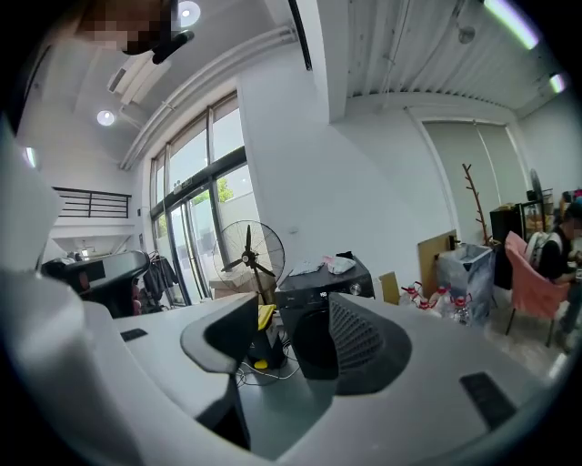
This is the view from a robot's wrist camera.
Seen from the camera, pixel (x=352, y=128) lies at a depth of 1.59 m.
Measured point to point, pixel (x=197, y=260) and pixel (x=276, y=327) are 2.49 m apart.
Relative to the camera, pixel (x=184, y=271) is deeper than pixel (x=273, y=353) by 1.90 m.
Of pixel (x=197, y=260) and pixel (x=276, y=327), the one sitting further away is pixel (x=197, y=260).
Looking through the camera, pixel (x=262, y=161) is about 1.94 m away.
